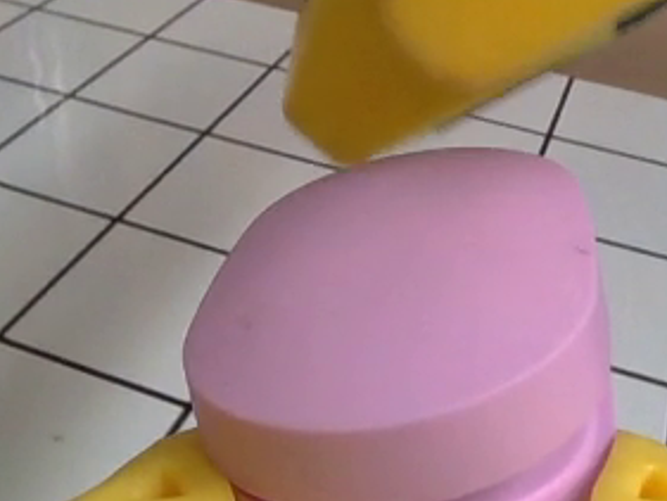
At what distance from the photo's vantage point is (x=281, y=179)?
55.4 cm

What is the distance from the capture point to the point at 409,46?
10.2 cm

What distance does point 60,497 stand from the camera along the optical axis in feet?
1.242

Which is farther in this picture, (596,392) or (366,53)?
(366,53)

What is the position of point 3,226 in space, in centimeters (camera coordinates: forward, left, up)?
(50.6, 17.4, 1.3)

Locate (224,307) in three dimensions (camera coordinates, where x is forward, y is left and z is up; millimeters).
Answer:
(89, 10, -5)

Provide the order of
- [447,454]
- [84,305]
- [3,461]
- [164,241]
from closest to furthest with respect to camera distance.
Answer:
[447,454] → [3,461] → [84,305] → [164,241]

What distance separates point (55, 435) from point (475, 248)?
34.8 centimetres

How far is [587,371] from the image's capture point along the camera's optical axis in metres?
0.078

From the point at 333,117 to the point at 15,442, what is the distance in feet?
0.977

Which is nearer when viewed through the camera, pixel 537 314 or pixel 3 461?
pixel 537 314

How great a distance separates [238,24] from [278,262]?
2.125ft

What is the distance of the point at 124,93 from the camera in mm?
621

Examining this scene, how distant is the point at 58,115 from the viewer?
598 mm

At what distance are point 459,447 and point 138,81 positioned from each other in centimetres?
59.6

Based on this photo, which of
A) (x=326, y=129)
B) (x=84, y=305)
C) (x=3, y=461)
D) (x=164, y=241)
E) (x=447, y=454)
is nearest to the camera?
(x=447, y=454)

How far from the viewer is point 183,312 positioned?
46.3 cm

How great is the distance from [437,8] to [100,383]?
1.167 feet

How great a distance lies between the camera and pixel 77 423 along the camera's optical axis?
1.334ft

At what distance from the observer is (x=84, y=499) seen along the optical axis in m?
0.080

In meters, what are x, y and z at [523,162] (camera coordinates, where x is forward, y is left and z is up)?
(0.100, -0.021, 0.010)

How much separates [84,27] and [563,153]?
14.32 inches
